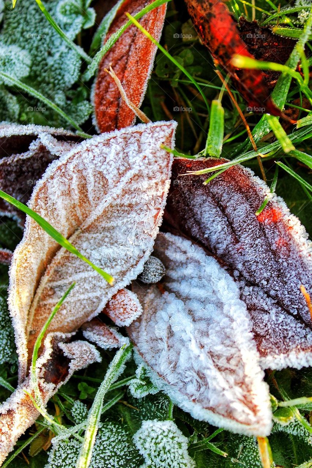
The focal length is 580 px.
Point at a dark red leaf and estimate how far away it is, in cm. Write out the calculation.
Pixel: (250, 252)
Endpoints: (196, 162), (310, 362)
Size in the image = √((310 − 196)² + (362 − 162)²) = 230 px
True size ≈ 5.9 cm
Depth = focal length × true size ÷ size in the image = 580 × 5.9 ÷ 230 = 14.9 cm
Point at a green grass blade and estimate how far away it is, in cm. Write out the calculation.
Pixel: (44, 332)
Endpoints: (33, 382), (73, 282)
Size in the image = √((73 − 33)² + (382 − 282)²) = 108 px
True size ≈ 2.7 cm
Depth = focal length × true size ÷ size in the image = 580 × 2.7 ÷ 108 = 14.5 cm
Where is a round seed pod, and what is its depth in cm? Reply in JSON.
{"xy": [152, 271], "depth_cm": 15.8}
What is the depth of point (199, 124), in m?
0.180
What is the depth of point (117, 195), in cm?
15.1
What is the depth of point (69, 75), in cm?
17.4
